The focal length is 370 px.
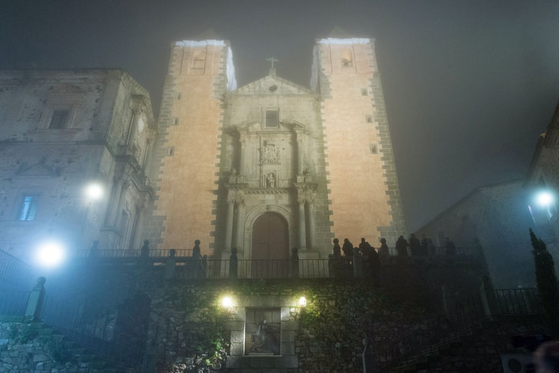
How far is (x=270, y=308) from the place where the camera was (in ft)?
43.7

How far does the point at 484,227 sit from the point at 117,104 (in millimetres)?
24287

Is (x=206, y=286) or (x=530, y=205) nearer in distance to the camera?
(x=206, y=286)

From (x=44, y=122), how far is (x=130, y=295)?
12131mm

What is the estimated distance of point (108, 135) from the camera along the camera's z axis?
65.3 ft

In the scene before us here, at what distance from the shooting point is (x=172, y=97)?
2503 cm

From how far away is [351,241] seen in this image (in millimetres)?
20297

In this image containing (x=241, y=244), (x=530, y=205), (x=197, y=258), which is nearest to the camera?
(x=197, y=258)

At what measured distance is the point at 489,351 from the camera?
36.4 feet

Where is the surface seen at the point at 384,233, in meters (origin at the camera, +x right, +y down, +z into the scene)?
(5.72, 2.56, 20.39)

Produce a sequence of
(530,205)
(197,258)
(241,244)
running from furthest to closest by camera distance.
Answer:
(530,205) → (241,244) → (197,258)

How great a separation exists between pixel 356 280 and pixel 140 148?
56.0 feet

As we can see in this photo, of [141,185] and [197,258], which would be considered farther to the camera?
[141,185]

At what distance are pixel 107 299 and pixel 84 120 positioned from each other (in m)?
10.7

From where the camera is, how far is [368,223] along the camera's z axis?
20.7 meters

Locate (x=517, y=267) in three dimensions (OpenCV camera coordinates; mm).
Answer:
(14695, 4985, 23109)

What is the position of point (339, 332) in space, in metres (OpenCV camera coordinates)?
(2.02, 4.96, 12.70)

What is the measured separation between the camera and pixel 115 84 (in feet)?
70.3

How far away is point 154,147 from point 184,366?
1582 cm

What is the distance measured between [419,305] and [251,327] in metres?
6.06

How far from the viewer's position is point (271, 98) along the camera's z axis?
24438mm

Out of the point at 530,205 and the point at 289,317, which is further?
the point at 530,205

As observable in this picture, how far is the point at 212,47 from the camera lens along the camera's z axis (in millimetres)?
27000
